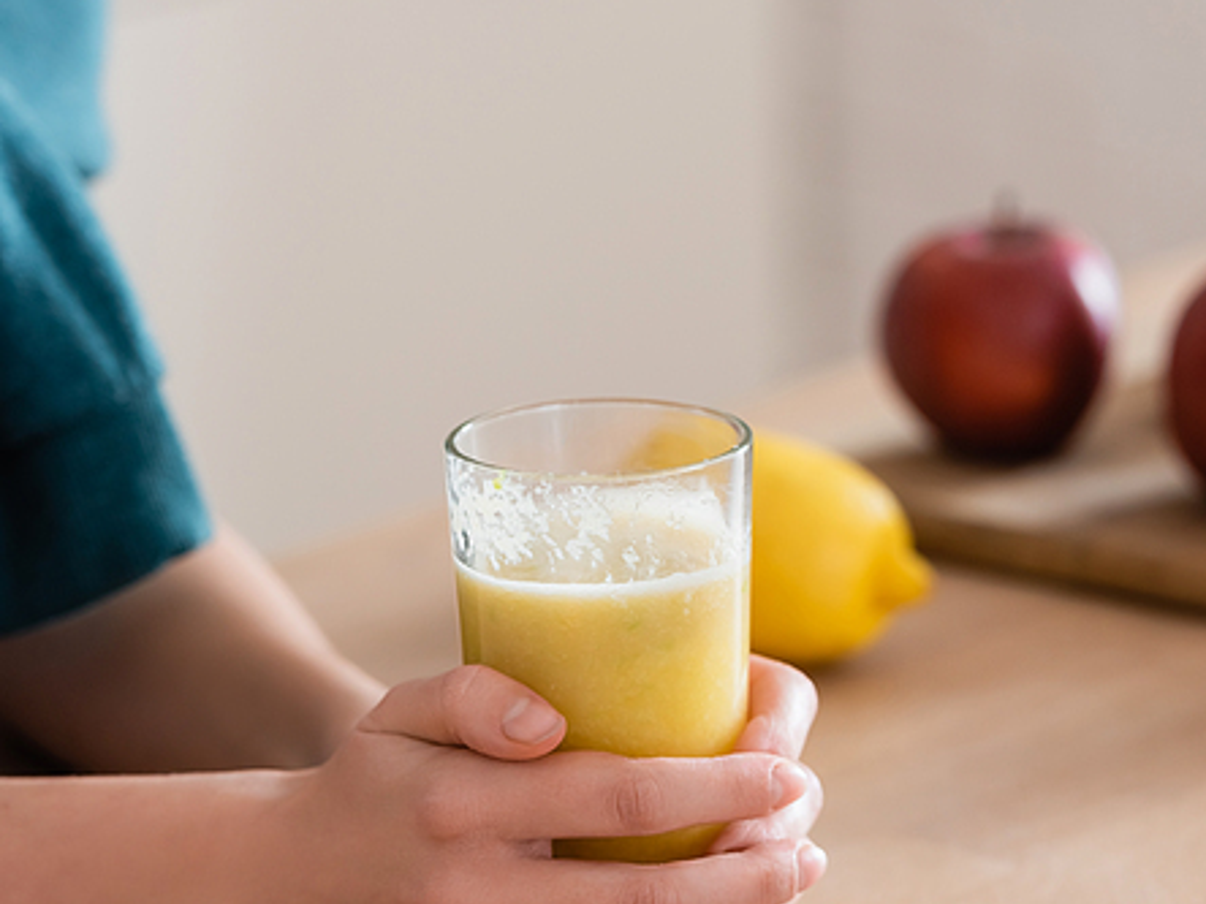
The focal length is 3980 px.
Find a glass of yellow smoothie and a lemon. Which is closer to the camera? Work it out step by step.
Glass of yellow smoothie: at (609, 579), depth ≈ 90.9 cm
Lemon: at (824, 555), depth ≈ 112.3 cm
Comparison: 90.9 < 112.3
Closer: glass of yellow smoothie
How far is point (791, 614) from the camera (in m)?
1.117
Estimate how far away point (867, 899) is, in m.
0.988
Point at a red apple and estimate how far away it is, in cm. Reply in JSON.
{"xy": [1000, 335], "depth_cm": 124.0}
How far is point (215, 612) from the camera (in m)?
1.069
